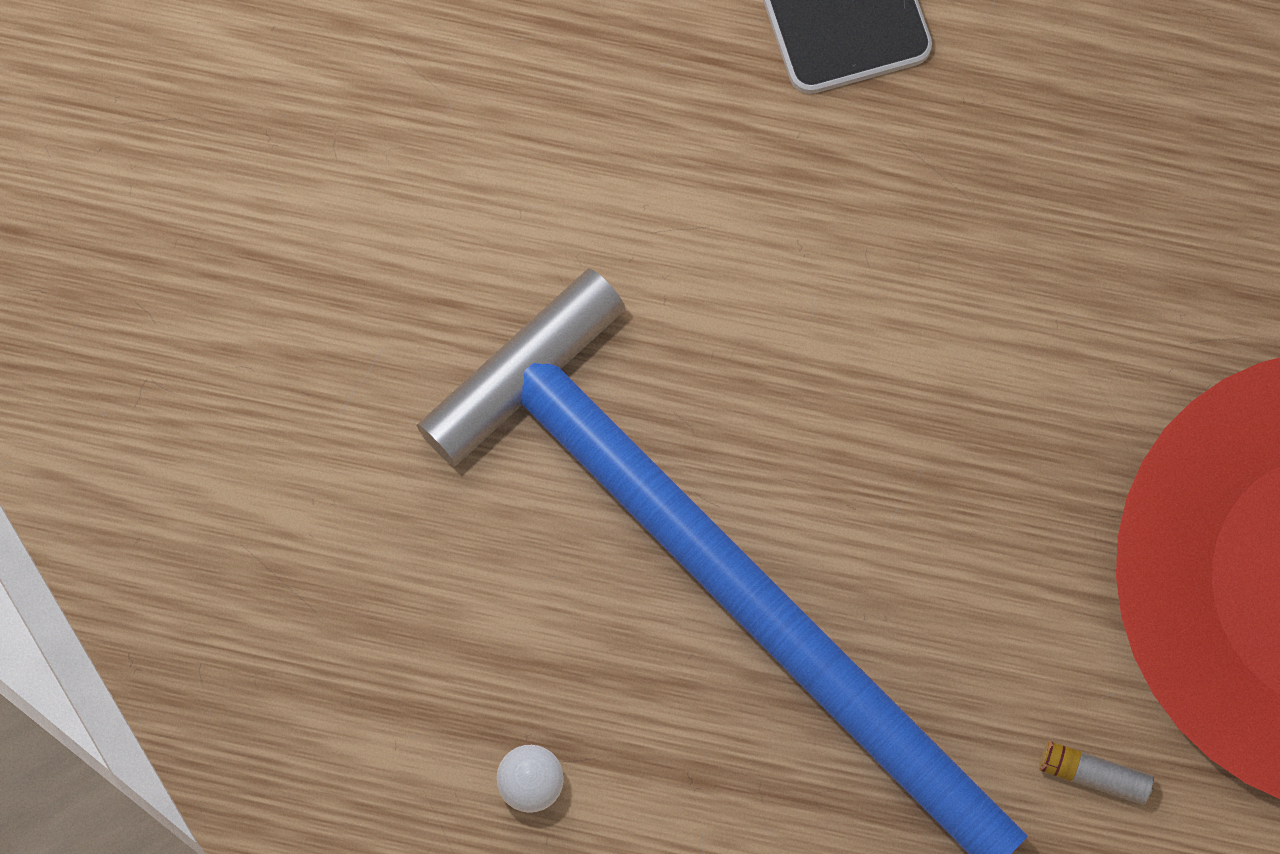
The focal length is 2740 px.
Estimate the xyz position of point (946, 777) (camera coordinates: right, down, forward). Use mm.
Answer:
(137, 157, 1228)

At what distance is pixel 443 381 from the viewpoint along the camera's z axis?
1.298 m

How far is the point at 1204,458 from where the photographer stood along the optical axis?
4.209 ft

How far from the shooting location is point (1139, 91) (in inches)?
52.87

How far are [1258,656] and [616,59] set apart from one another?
0.419 metres

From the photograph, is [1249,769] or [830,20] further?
[830,20]

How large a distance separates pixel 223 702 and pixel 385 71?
318 mm

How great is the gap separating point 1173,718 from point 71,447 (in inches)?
20.66

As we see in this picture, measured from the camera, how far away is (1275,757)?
1.246 meters

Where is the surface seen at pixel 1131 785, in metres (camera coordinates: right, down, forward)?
(0.222, 0.162, 1.240)

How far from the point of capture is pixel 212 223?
1316 mm

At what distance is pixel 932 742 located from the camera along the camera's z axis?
4.060 ft

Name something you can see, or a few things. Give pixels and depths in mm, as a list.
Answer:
- ball (530,778): 1219 mm

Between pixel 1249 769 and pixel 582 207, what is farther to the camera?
pixel 582 207

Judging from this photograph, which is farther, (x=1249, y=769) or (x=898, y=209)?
(x=898, y=209)

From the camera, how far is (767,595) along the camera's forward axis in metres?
1.248

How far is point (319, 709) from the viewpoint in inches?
49.45

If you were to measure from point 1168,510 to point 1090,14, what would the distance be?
0.255 meters
